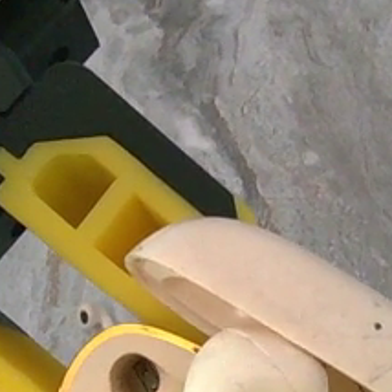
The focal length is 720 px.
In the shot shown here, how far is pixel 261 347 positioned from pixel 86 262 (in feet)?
0.13

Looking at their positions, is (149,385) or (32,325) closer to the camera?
(149,385)

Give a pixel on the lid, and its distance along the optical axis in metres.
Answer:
(295, 306), 0.084 metres

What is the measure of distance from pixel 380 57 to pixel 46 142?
39.4 centimetres

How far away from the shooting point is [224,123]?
0.47 m

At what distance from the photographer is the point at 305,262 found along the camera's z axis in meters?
0.09

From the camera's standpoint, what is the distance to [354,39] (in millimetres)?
489

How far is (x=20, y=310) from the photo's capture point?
0.41 m

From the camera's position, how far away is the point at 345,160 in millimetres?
428

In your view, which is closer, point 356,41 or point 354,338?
point 354,338

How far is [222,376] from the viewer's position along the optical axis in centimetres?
8.3

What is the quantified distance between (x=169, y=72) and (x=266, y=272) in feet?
1.42

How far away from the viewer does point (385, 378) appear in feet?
0.27

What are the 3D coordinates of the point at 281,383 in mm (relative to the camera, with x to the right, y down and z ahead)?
(10, 22, 82)

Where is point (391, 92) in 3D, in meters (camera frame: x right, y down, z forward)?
(0.126, -0.066, 0.453)

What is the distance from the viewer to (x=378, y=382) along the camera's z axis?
83 millimetres

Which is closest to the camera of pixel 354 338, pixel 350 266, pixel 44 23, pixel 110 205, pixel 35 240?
pixel 354 338
